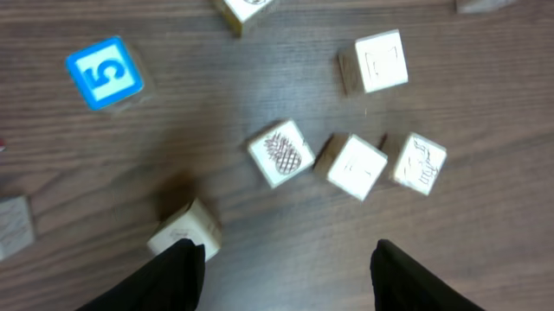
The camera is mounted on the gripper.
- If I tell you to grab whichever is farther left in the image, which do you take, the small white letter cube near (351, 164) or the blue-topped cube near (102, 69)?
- The blue-topped cube.
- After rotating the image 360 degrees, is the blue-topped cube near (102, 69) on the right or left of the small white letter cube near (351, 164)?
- Left.
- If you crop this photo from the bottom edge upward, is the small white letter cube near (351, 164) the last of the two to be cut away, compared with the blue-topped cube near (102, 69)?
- No.
